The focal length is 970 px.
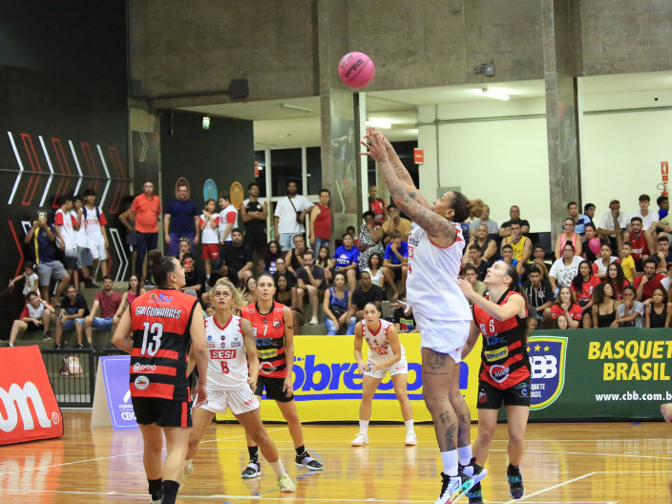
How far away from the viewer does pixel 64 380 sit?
1738cm

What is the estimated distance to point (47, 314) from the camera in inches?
774

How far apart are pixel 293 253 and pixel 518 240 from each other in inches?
180

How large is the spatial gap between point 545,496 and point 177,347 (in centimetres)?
333

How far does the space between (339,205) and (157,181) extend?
5.27 meters

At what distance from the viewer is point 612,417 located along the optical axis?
13.8 m

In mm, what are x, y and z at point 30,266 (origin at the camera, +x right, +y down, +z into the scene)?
(-6308, 307, 20269)

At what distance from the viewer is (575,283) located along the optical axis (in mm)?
16637

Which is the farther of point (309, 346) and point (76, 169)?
point (76, 169)

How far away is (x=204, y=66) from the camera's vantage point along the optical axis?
2380 centimetres

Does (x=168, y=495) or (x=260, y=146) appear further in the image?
(x=260, y=146)

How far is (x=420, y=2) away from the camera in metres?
22.2

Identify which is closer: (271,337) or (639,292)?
(271,337)

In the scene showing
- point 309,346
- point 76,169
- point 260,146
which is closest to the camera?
point 309,346

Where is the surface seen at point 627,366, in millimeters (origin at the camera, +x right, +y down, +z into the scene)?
(4159, 1627, 13651)

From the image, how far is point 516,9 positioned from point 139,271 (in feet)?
33.9

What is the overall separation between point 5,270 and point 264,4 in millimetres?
8620

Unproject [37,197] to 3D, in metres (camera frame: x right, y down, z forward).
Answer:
(-6.52, -1.20, 21.52)

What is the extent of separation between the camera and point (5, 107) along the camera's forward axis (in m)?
21.0

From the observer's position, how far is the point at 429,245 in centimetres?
694

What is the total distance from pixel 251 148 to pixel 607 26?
426 inches

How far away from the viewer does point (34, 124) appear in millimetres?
21715

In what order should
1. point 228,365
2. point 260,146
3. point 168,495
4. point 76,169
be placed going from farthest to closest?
point 260,146 → point 76,169 → point 228,365 → point 168,495
